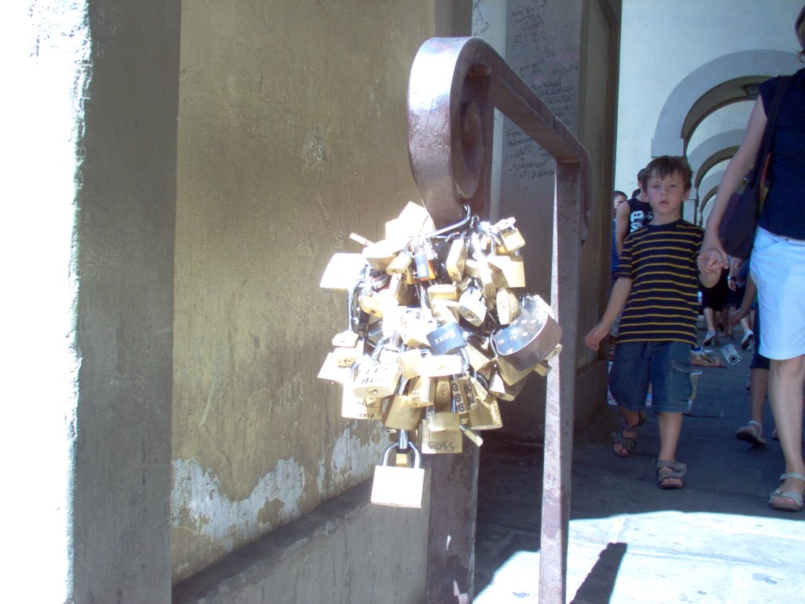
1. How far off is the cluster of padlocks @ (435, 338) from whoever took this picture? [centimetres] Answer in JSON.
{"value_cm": 112.4}
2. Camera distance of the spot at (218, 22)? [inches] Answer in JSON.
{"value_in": 57.6}
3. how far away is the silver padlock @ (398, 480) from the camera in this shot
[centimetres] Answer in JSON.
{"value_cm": 114.5}
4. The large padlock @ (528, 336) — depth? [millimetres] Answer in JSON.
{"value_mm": 1152}
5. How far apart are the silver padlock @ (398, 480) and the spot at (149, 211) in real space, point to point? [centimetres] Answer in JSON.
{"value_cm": 41.3}
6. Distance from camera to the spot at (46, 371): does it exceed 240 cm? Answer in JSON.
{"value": false}
